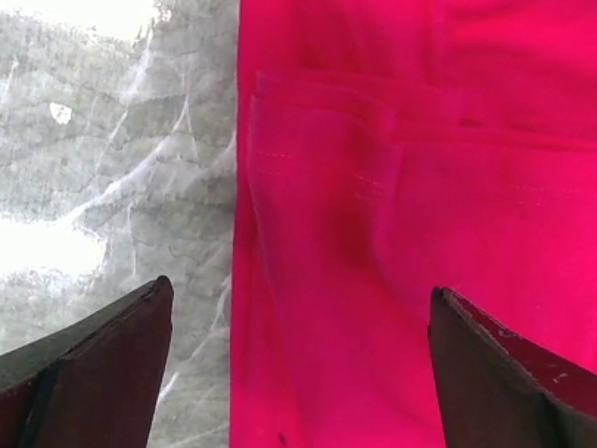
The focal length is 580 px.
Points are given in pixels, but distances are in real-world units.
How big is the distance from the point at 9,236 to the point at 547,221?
0.204 m

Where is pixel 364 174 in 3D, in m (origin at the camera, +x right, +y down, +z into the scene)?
(0.024, -0.017, 0.204)

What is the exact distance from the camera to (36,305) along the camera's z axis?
219mm

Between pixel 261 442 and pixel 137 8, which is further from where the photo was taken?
pixel 261 442

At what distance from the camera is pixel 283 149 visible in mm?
200

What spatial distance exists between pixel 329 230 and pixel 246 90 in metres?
0.059

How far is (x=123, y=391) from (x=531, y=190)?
0.170 m

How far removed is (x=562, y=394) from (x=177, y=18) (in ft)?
0.565

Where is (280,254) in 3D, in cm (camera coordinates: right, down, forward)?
(-0.6, 1.1, 21.3)

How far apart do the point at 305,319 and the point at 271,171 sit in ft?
0.197

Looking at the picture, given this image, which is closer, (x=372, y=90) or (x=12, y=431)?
(x=12, y=431)

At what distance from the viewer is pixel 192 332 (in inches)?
9.19

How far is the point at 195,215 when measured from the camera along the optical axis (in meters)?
0.220

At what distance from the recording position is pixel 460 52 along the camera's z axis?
212mm

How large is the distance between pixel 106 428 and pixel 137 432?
0.061ft

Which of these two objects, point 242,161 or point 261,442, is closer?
point 242,161

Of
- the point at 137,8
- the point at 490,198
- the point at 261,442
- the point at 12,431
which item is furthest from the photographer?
the point at 261,442

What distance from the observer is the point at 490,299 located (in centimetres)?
23.2

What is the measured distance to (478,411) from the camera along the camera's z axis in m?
0.102

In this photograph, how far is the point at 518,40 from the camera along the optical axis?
21.3 centimetres

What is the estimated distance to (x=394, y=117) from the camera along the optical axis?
0.203 meters

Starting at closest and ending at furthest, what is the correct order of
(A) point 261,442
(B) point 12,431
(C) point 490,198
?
(B) point 12,431, (C) point 490,198, (A) point 261,442

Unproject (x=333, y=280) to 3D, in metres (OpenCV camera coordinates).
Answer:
(0.014, 0.022, 0.220)
